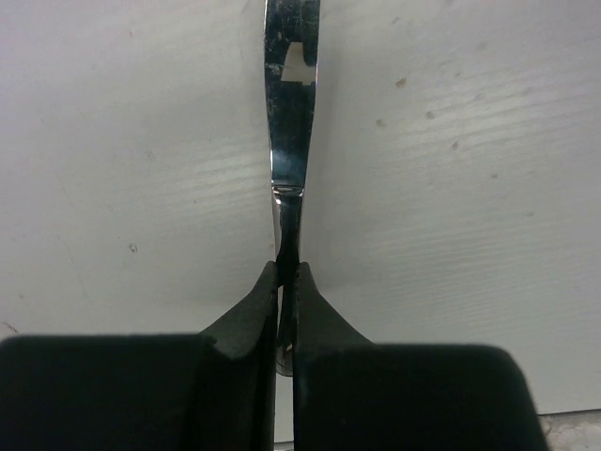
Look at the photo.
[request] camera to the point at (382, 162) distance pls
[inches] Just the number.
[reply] 5.6
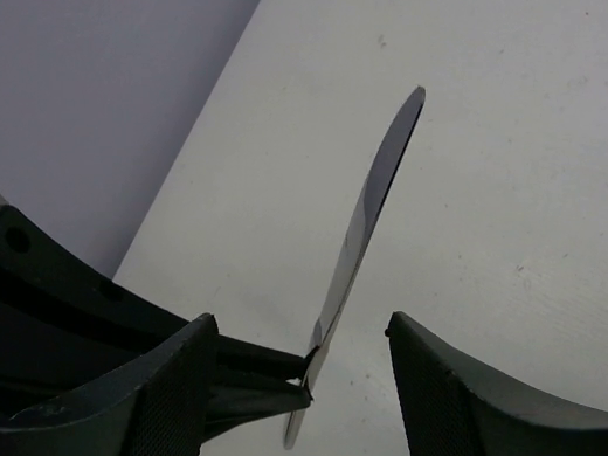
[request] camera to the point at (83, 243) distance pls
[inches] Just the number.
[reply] 28.2
